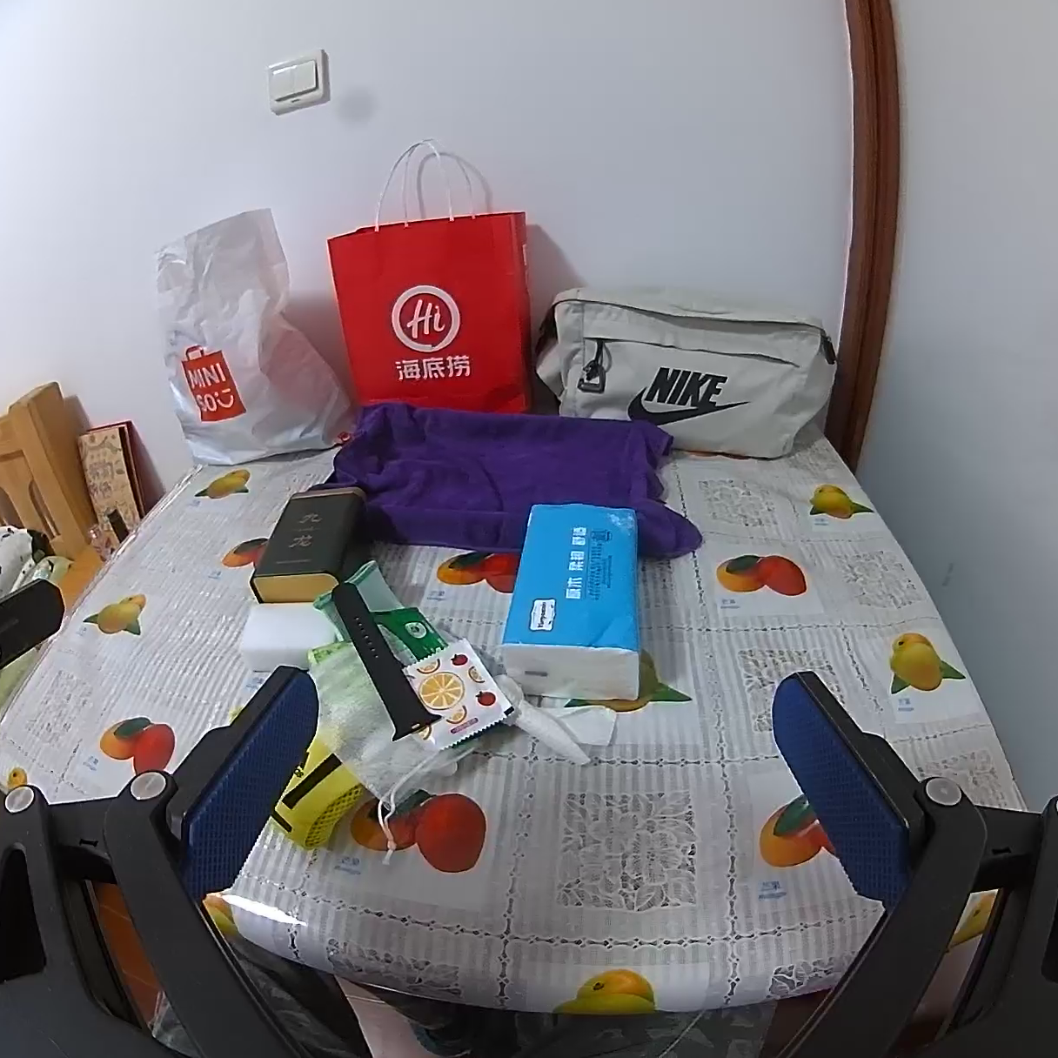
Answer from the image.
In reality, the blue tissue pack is 8.5 cm wide.
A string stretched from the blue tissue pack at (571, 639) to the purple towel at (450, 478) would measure 30.6 cm.
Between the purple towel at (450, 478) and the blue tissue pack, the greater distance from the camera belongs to the purple towel.
